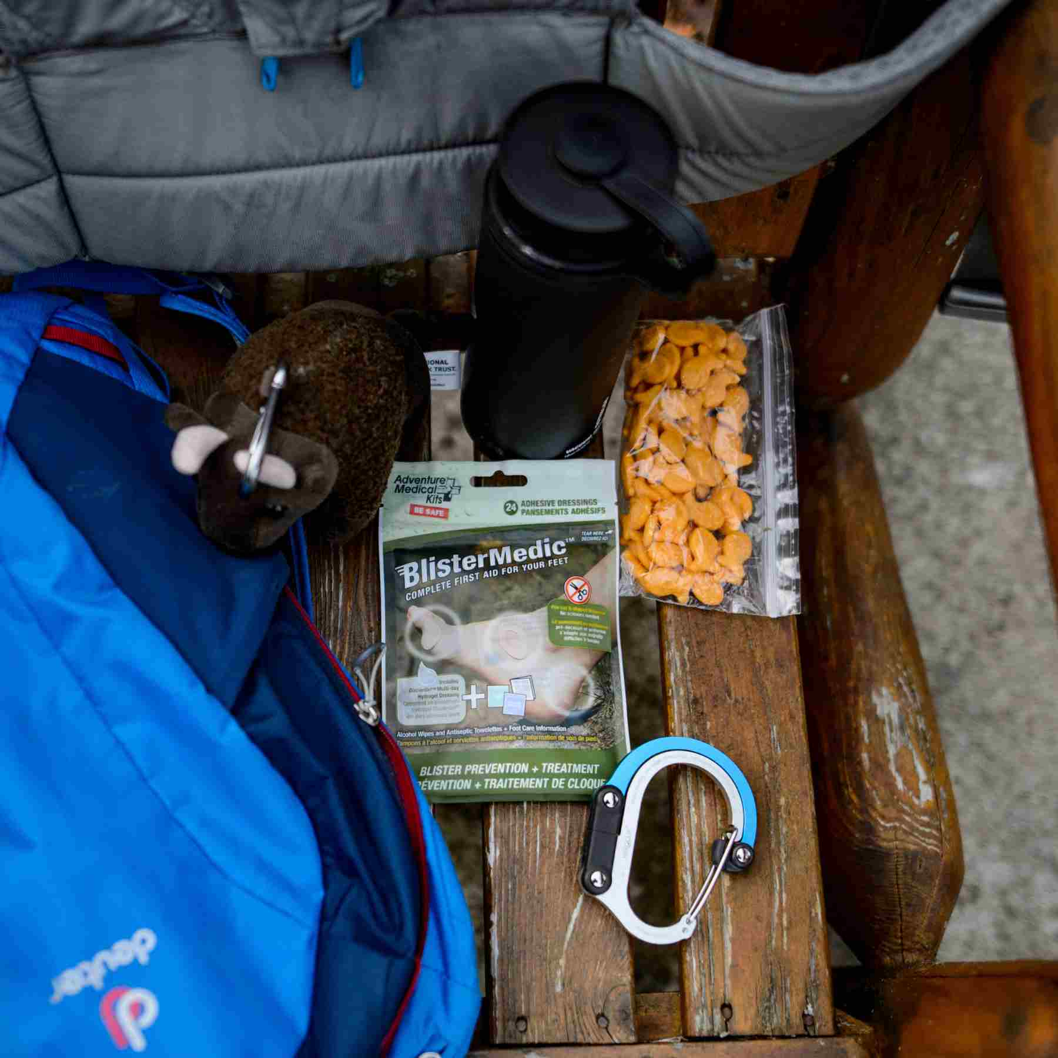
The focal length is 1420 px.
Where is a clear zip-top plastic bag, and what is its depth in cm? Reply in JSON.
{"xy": [711, 466], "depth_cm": 71.7}
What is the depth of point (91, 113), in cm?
58.3
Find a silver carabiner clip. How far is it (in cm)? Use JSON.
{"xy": [625, 824], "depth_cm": 66.7}
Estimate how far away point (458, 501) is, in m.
0.714
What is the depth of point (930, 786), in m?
0.740
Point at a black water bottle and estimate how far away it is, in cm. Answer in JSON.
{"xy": [569, 265], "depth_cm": 56.9}
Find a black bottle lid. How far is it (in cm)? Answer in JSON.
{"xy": [601, 177], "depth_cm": 55.2}
